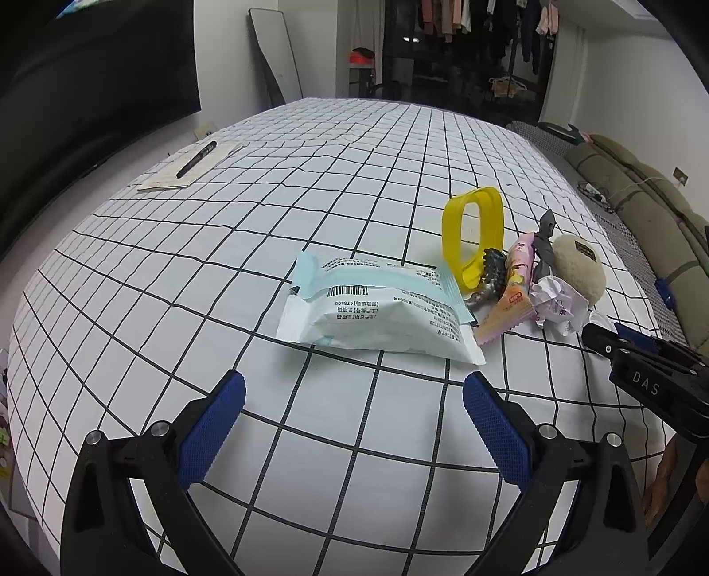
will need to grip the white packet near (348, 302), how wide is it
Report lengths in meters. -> 0.048 meters.
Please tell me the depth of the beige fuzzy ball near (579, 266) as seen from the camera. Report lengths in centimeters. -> 16.3 centimeters.
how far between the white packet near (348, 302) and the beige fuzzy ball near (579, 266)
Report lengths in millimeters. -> 190 millimeters.
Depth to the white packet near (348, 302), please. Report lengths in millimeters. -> 128 millimeters.
